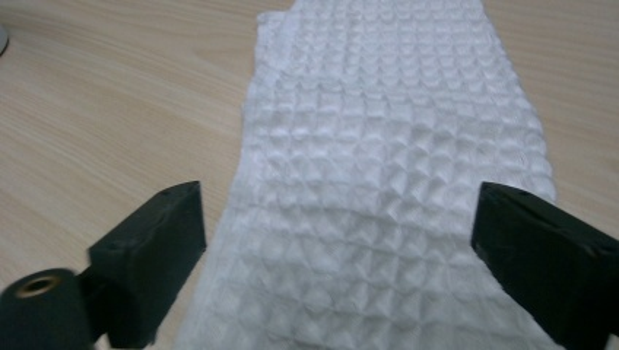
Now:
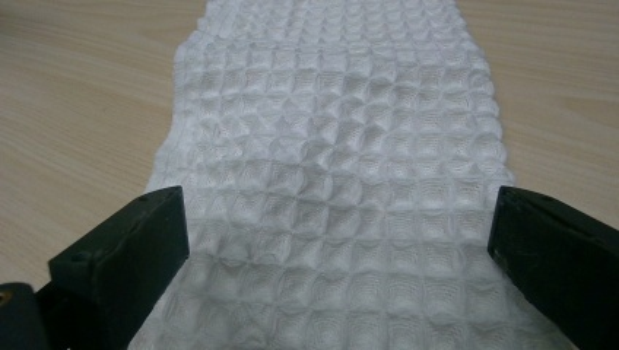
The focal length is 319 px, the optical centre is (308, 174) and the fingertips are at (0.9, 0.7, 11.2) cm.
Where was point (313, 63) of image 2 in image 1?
[380, 111]
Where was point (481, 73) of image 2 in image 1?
[535, 132]
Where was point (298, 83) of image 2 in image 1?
[366, 129]
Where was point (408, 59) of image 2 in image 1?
[467, 112]
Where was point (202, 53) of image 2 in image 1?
[272, 91]
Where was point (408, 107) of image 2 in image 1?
[467, 160]
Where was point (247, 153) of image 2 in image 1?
[323, 200]
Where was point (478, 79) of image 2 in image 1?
[532, 138]
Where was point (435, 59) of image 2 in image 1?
[493, 114]
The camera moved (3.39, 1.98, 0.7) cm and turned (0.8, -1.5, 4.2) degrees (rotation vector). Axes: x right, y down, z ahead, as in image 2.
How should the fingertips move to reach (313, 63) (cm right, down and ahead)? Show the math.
Same point in image 1: (380, 111)
Lens distortion: small
With the camera's turn undone = (380, 111) rotated by (-0.8, 1.5, -4.2) degrees = (384, 110)
Parallax in x = 384 - 313 = 71 px
Pixels from centre = 384 - 308 = 76 px
Depth = (focal length * move right - pixels from centre * move ahead) / parallax = (319 * 3.39 - 76 * 0.7) / 71 = (1081.41 - 53.2) / 71 = 1028.21 / 71 = 14.5 cm
Right of the camera = (x - centre x) * depth / focal length = (313 - 308) * 14.5 / 319 = 0.2 cm
Down from the camera = (y - centre y) * depth / focal length = (63 - 174) * 14.5 / 319 = -5.0 cm
From the fingertips = (right, down, depth) - fingertips = (0.2, -5.0, 14.5) - (0.9, 0.7, 11.2) = (-0.7, -5.7, 3.3) cm
Would closing now pinch that exact spot? no
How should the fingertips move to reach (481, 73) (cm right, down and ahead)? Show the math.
Same point in image 1: (535, 132)
Lens distortion: small
With the camera's turn undone = (535, 132) rotated by (-0.8, 1.5, -4.2) degrees = (544, 119)
Parallax in x = 544 - 481 = 63 px
Pixels from centre = 544 - 308 = 236 px
Depth = (focal length * move right - pixels from centre * move ahead) / parallax = (319 * 3.39 - 236 * 0.7) / 63 = (1081.41 - 165.2) / 63 = 916.21 / 63 = 14.5 cm
Right of the camera = (x - centre x) * depth / focal length = (481 - 308) * 14.5 / 319 = 7.9 cm
Down from the camera = (y - centre y) * depth / focal length = (73 - 174) * 14.5 / 319 = -4.6 cm
From the fingertips = (right, down, depth) - fingertips = (7.9, -4.6, 14.5) - (0.9, 0.7, 11.2) = (7.0, -5.3, 3.3) cm
Would closing now pinch that exact spot? no
